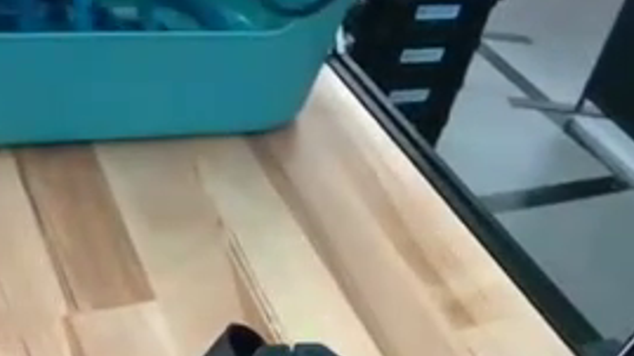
**Question:** Distance between the point at 628,213 and the point at 104,312 please
(Unit: centimeters)
**Answer:** 199.7 centimetres

**Question:** Is the point at 628,213 nearer than 100 centimetres to the camera or not? Write 1 for yes and 0 for no.
**Answer:** 0

**Question:** Of the point at 557,218 and the point at 29,194, which has the smaller depth?
**Answer:** the point at 29,194

**Question:** how far is the point at 29,194 from the point at 267,43 in real life
(Unit: centimeters)
**Answer:** 14.6 centimetres

